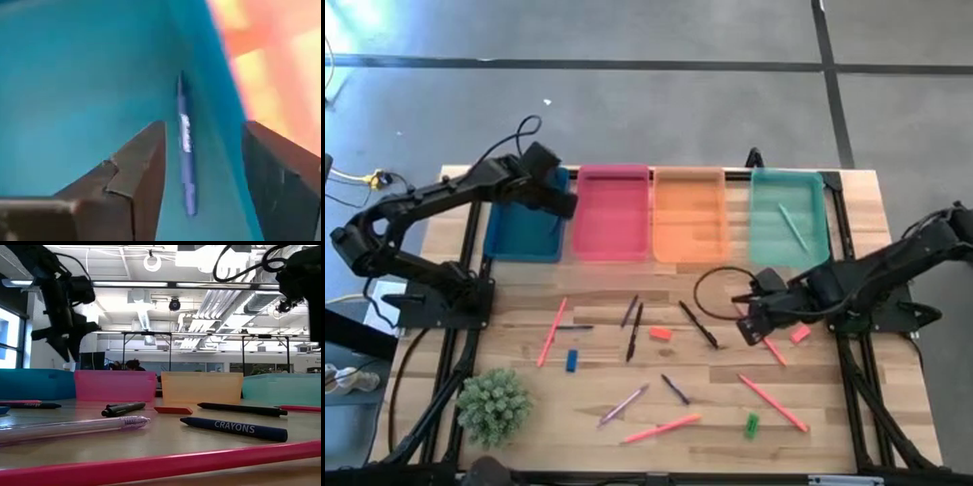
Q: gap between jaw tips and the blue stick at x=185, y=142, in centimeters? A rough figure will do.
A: It's 9 cm.
